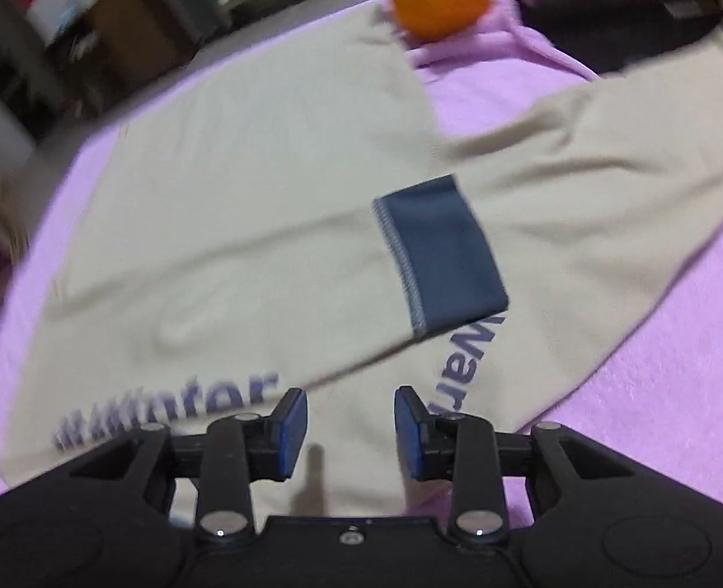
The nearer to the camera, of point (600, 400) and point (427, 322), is point (600, 400).
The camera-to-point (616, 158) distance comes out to 8 inches.
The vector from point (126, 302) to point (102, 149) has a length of 16 inches.
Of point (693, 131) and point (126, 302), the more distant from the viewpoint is point (126, 302).
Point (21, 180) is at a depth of 98 inches.
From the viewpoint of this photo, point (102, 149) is 22 inches away.
